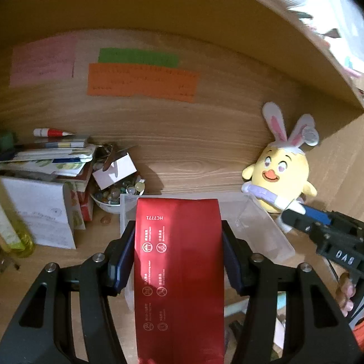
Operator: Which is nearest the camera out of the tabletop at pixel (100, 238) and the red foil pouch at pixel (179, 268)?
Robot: The red foil pouch
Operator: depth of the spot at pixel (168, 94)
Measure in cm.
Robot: Around 29.8 cm
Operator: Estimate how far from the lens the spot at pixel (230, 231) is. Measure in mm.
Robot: Around 101 mm
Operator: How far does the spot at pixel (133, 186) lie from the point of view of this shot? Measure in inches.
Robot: Around 12.2 in
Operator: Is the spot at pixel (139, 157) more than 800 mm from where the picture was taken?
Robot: Nope
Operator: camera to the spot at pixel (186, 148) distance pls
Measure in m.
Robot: Around 0.381 m
